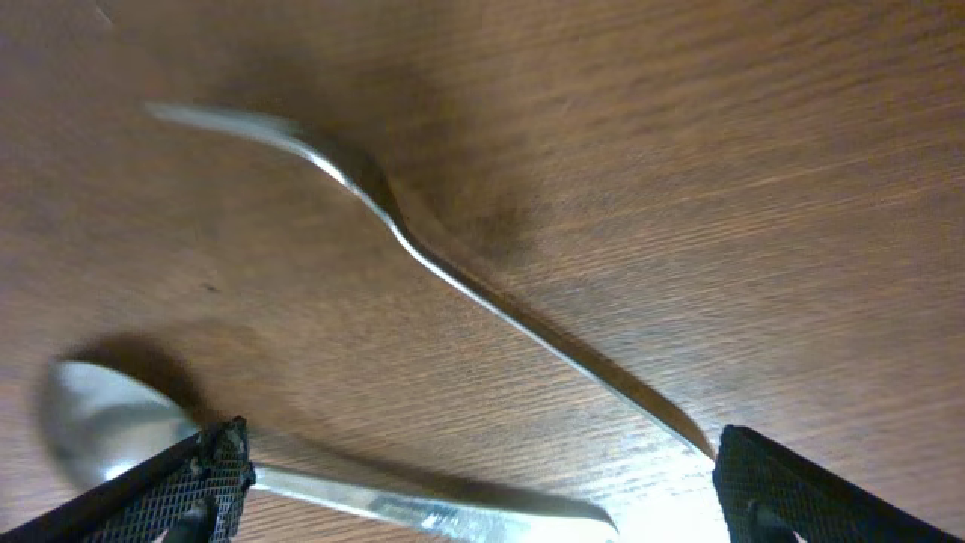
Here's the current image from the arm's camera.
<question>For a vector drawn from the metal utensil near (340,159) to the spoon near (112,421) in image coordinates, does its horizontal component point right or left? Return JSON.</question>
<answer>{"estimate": "left"}</answer>
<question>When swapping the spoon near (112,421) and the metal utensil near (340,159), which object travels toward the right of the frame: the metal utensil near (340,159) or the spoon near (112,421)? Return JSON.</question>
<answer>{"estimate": "the spoon"}</answer>
